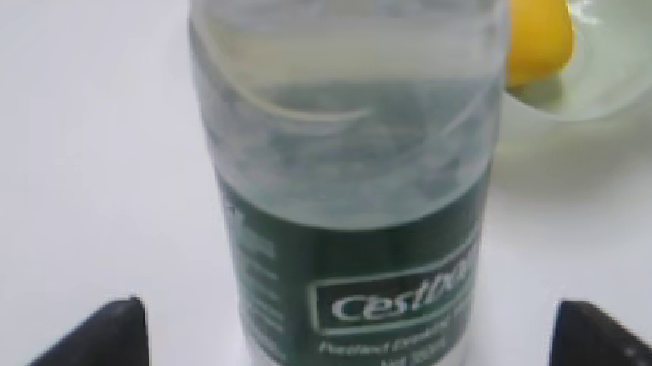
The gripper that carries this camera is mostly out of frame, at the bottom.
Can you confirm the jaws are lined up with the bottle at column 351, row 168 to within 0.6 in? no
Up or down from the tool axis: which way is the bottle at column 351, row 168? up
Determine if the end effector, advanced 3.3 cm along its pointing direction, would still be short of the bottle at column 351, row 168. no
